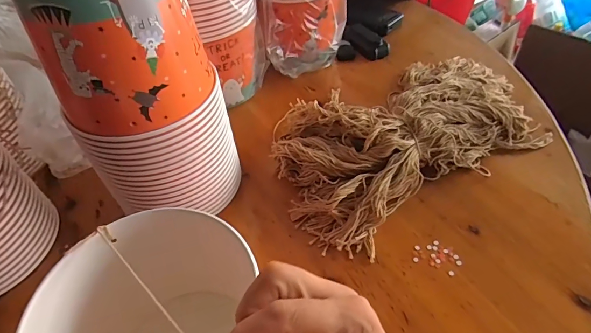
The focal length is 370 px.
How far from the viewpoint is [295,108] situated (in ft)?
1.723

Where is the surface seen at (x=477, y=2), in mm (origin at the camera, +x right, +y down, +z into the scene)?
(996, -896, 2015)

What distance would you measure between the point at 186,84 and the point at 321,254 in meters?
0.232

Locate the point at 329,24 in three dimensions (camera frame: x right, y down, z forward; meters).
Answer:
(0.059, -0.243, 0.632)

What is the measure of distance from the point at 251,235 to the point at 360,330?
27.5 cm

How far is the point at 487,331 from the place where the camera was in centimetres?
35.6

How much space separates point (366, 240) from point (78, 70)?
33.0 cm

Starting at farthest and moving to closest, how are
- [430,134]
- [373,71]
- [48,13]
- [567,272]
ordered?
[373,71] > [430,134] > [567,272] > [48,13]

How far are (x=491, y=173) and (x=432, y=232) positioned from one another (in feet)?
0.428

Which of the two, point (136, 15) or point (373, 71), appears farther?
point (373, 71)

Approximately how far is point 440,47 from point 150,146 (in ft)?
2.126

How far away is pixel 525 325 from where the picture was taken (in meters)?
0.354

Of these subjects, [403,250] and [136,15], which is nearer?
[136,15]

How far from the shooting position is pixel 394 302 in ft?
1.241

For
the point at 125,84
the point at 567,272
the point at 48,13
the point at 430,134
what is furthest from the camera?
the point at 430,134

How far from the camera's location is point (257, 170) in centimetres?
51.7

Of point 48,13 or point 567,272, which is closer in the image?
point 48,13

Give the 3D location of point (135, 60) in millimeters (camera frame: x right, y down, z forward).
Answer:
(-133, -88, 306)

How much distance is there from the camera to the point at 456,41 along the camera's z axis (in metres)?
0.748

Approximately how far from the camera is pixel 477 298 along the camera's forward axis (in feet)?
1.227

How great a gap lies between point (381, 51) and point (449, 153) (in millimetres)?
293

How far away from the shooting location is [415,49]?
2.692ft

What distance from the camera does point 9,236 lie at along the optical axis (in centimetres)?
40.0
